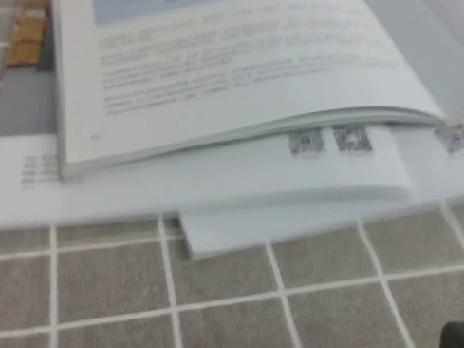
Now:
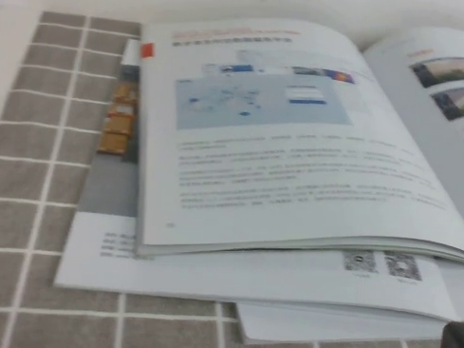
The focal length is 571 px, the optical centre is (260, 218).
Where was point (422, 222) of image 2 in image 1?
[369, 90]
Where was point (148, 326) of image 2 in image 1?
[89, 257]
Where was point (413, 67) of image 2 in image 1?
out of view
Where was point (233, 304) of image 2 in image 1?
[177, 219]
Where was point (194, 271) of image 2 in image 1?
[130, 189]
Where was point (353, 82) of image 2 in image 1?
out of view
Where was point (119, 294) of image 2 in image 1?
[49, 228]
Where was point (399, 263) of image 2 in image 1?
[348, 137]
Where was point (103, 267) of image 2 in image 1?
[28, 203]
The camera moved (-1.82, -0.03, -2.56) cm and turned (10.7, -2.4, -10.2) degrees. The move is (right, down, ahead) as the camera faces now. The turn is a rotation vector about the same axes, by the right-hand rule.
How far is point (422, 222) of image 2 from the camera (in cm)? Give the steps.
In image 1: (369, 90)
Lens distortion: small
With the camera's turn undone = (369, 90) rotated by (-10.7, 2.4, 10.2) degrees = (403, 221)
Disparity in x = 403 - 422 = -19 px
Pixels from centre = 403 - 260 = 143 px
Depth = (focal length * move right - pixels from centre * move ahead) / disparity = (571 * (-1.82) - 143 * (-2.56)) / (-19) = (-1039.22 - (-366.08)) / (-19) = -673.14 / (-19) = 35.4 cm
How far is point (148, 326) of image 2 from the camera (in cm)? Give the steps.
In image 1: (89, 257)
Lens distortion: small
With the camera's turn undone = (89, 257) rotated by (-10.7, 2.4, 10.2) degrees = (97, 335)
Disparity in x = 97 - 148 = -51 px
Pixels from centre = 97 - 260 = -163 px
Depth = (focal length * move right - pixels from centre * move ahead) / disparity = (571 * (-1.82) - (-163) * (-2.56)) / (-51) = (-1039.22 - 417.28) / (-51) = -1456.5 / (-51) = 28.6 cm
